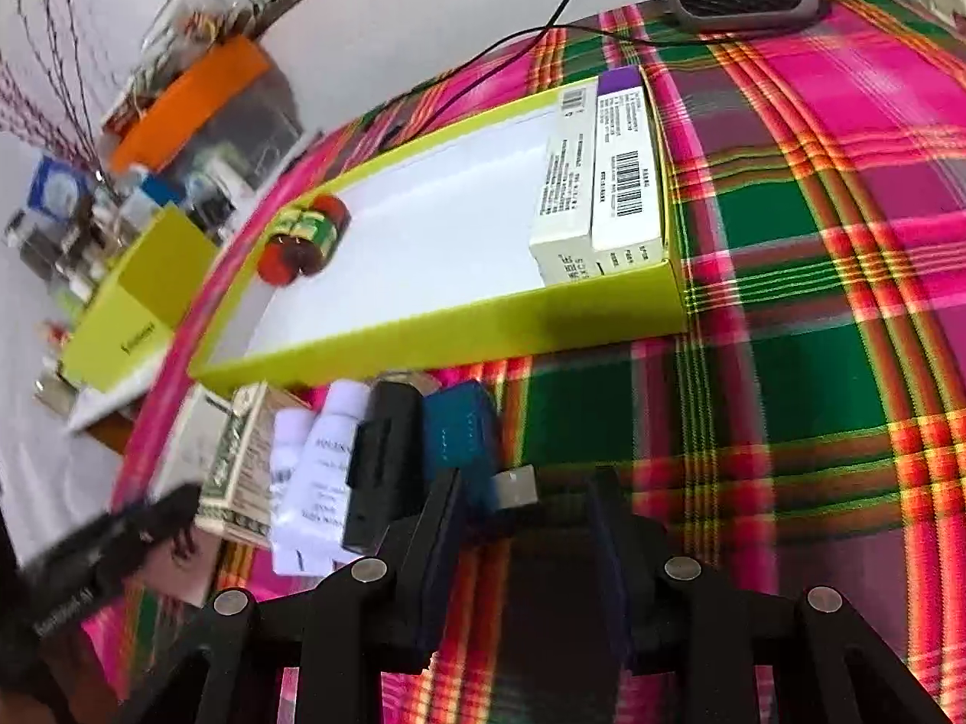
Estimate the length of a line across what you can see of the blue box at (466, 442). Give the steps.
Physical span ≈ 2.4 cm
Endpoints: (424, 444), (498, 442)
Span in the image = √((498 − 424)² + (444 − 442)²) = 74 px
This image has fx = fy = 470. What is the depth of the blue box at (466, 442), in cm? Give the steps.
Depth = focal length × physical span ÷ span in the image = 470 × 2.4 ÷ 74 = 15.2 cm
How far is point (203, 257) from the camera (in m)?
0.46
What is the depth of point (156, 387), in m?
0.35
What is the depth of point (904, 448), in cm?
9.7
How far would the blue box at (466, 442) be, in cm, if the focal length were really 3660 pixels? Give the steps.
Depth = focal length × physical span ÷ span in the image = 3660 × 2.4 ÷ 74 = 118.7 cm
